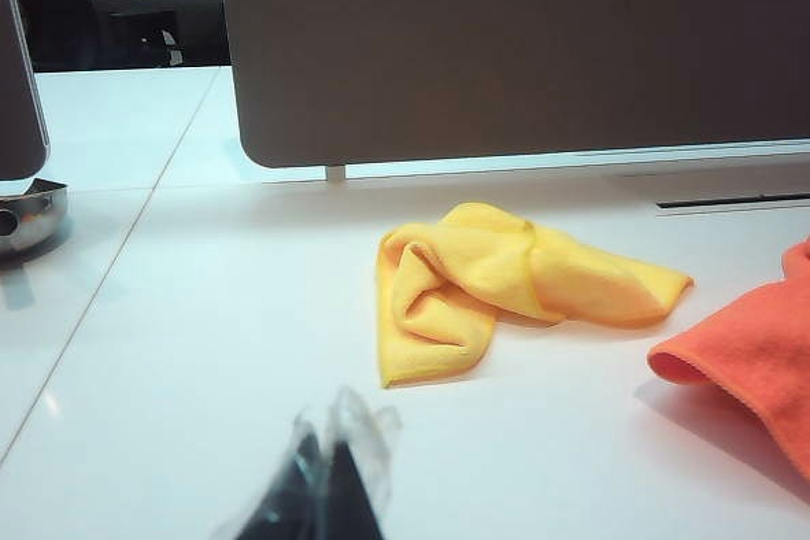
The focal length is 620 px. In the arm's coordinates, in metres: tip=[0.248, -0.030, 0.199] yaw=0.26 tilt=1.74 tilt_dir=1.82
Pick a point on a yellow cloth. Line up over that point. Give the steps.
Yellow cloth: pixel (448, 276)
Going straight down, the gripper lands: below the picture
Gap right in the picture ≈ 0.049 m
Gap up in the picture ≈ 0.336 m
Picture right, in the arm's axes = (cos(yaw), sin(yaw)) = (cos(0.26), sin(0.26)) = (0.966, 0.257)
Picture up, in the arm's axes = (-sin(yaw), cos(yaw)) = (-0.257, 0.966)
Move = gap right × picture right + gap up × picture up = 0.049 × (0.966, 0.257) + 0.336 × (-0.257, 0.966) = (-0.039, 0.337) m
New position = tip + move = (0.248, -0.030) + (-0.039, 0.337) = (0.209, 0.307) m
Length of the move = √((-0.039)² + 0.337²) = 0.339 m
Already lined up (within 0.02 m)? 0.339 ≥ 0.02, so no
